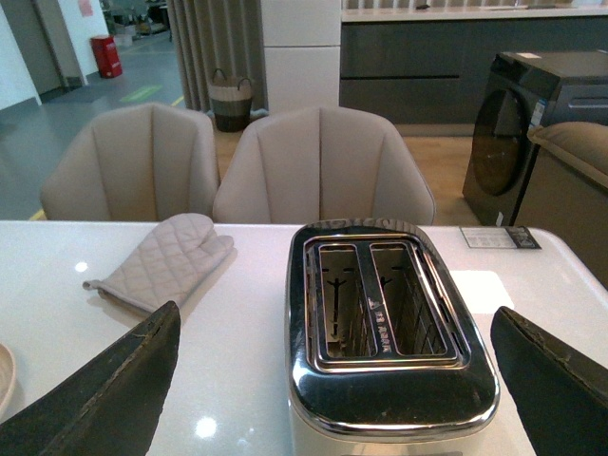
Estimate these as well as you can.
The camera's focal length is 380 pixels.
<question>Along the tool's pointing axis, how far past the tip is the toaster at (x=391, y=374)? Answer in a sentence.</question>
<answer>Only counting the approach direction, the toaster at (x=391, y=374) is forward of the fingertip plane by 10.5cm.</answer>
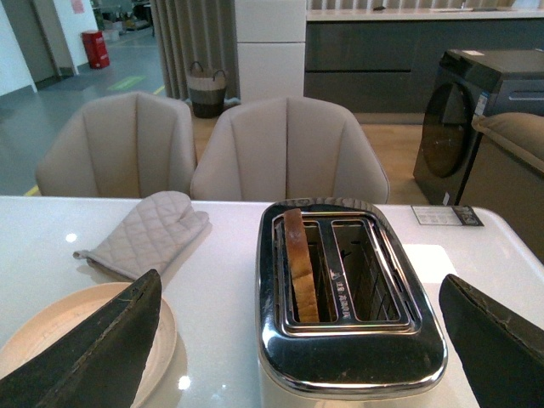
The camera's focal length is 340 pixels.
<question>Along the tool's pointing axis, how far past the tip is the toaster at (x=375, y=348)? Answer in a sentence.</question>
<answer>Only counting the approach direction, the toaster at (x=375, y=348) is forward of the fingertip plane by 9.5cm.</answer>
